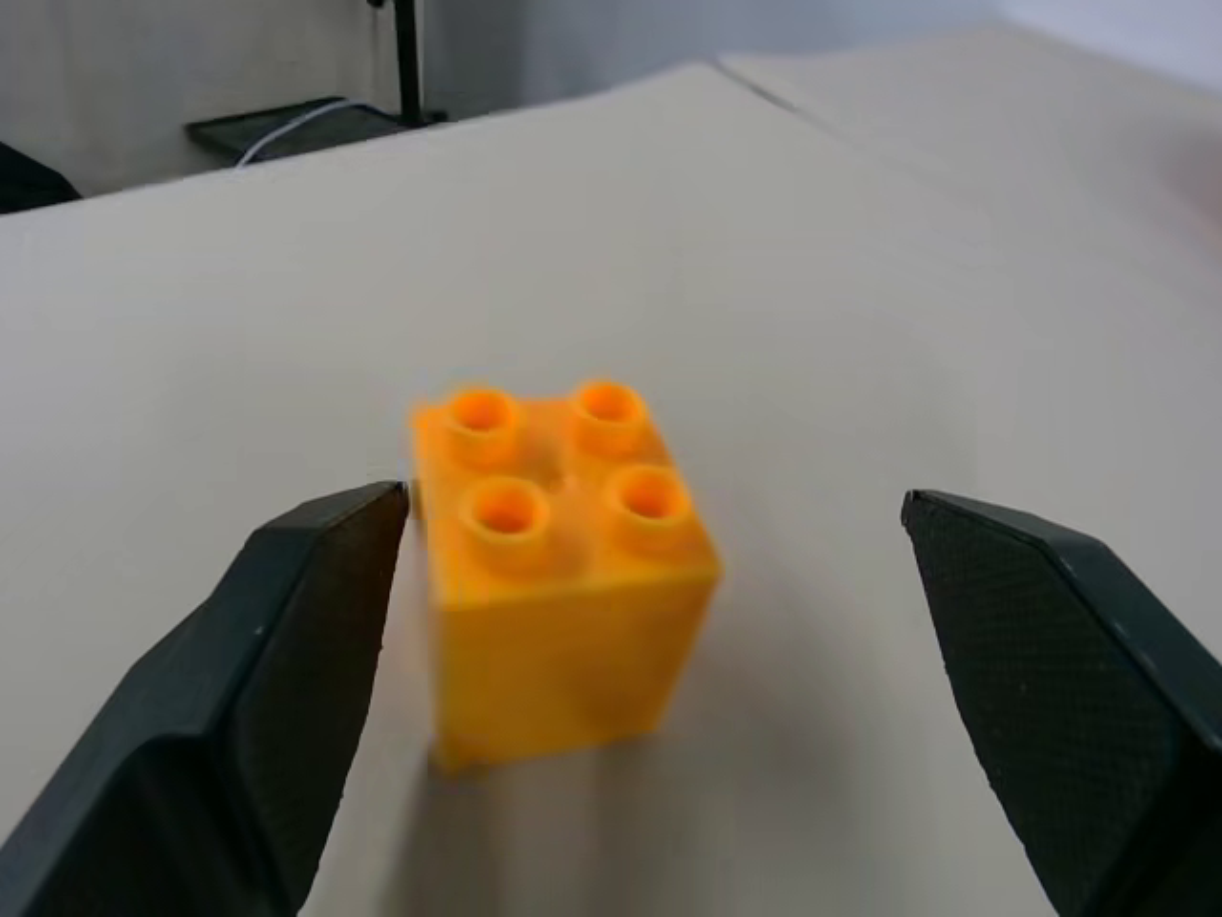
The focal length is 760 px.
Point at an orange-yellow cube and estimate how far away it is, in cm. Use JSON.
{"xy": [575, 572], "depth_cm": 8.4}
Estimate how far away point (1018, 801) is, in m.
0.075
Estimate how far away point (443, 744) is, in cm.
10.0
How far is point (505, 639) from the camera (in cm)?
8.8
